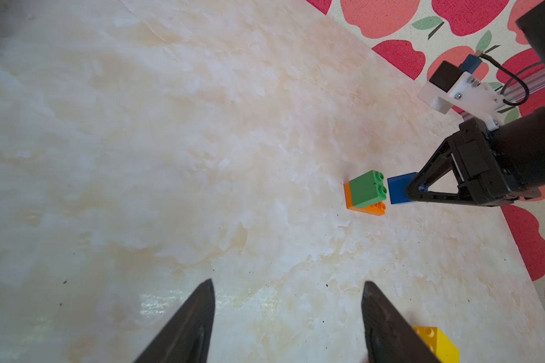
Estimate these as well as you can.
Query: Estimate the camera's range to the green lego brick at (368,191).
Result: Looks like 0.292 m.
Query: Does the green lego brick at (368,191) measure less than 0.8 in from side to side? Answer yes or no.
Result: no
